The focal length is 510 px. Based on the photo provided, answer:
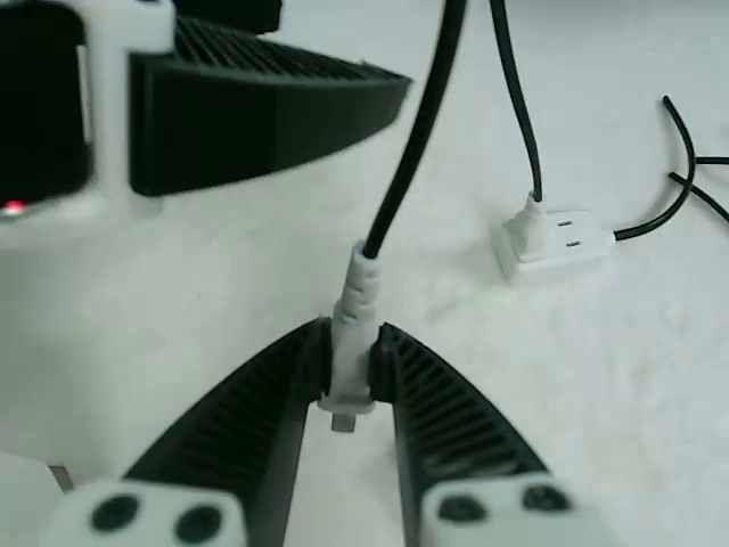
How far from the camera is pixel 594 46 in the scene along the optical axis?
13.36 inches

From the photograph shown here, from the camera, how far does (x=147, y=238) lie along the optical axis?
0.295m

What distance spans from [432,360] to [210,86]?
7.3 centimetres

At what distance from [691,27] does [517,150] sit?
16.1cm

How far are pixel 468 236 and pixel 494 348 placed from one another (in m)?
0.064

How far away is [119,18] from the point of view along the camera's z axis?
8.2cm

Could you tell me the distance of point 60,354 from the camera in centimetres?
26.3

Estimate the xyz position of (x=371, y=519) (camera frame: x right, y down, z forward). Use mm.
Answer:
(-2, 103, 216)

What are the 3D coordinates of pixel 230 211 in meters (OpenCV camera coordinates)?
(-0.085, -0.036, 0.299)

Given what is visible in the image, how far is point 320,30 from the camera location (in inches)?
14.43

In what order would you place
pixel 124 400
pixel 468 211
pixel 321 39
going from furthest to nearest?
pixel 321 39, pixel 468 211, pixel 124 400

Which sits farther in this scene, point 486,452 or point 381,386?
point 381,386

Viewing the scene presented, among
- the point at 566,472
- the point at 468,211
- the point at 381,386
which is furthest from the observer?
the point at 468,211

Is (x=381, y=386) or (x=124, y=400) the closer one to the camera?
(x=381, y=386)

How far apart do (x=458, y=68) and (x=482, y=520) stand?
12.54 inches

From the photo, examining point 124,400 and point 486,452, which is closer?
point 486,452

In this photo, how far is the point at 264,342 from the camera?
0.847ft

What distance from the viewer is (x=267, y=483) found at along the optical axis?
0.085 m

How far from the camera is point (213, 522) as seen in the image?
2.82 inches

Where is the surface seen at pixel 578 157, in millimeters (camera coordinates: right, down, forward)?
(117, -67, 298)

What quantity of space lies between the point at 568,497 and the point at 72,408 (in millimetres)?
248

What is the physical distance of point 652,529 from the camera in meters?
0.207

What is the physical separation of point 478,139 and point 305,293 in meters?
0.141
